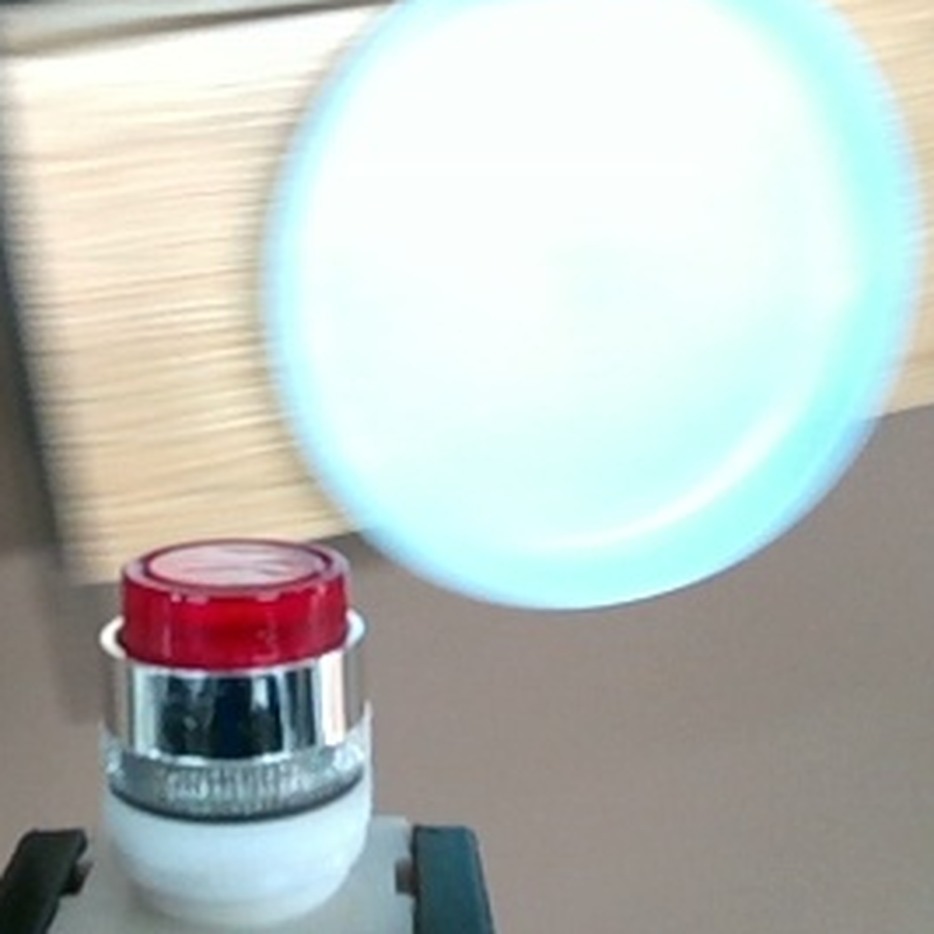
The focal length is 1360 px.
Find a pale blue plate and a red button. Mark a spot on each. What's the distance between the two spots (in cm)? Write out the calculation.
Pale blue plate: pixel (596, 218), depth ≈ 38.4 cm
Red button: pixel (201, 603), depth ≈ 13.0 cm
Difference in the image plane ≈ 11.2 cm
Depth difference = 38.4 - 13.0 = 25.4 cm
Distance = √(difference in the image plane² + depth difference²) = √(11.2² + 25.4²) = 27.8 cm
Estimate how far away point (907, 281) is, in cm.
40.4
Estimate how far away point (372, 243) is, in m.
0.366
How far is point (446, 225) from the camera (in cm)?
37.2
